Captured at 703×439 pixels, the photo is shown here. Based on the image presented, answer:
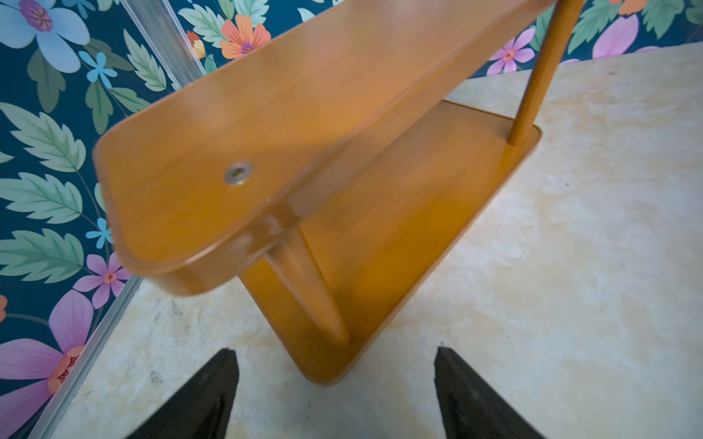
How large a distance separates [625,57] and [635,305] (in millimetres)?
333

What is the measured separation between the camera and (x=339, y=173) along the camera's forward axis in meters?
0.072

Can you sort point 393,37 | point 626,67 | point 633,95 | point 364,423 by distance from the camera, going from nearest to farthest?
point 393,37, point 364,423, point 633,95, point 626,67

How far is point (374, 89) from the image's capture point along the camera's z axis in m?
0.084

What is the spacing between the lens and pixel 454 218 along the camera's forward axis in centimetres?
21.0

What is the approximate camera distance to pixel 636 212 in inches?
7.30

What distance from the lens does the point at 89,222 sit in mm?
278

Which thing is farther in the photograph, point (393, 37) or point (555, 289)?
point (555, 289)

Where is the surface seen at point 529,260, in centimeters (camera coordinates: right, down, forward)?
(13.5, 2.9, 18.0)

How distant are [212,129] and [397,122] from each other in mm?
65

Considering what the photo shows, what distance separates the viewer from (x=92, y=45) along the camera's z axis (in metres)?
0.288

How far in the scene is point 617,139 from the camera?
23.1cm

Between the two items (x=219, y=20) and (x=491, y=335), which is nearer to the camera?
(x=491, y=335)

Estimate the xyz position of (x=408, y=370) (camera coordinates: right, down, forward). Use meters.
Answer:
(0.039, 0.089, 0.155)

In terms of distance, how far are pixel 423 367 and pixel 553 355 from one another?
0.075m

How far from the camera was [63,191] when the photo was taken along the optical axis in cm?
25.8

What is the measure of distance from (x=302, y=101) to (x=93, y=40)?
380mm

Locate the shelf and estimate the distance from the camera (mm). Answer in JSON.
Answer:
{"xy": [303, 152], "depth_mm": 70}
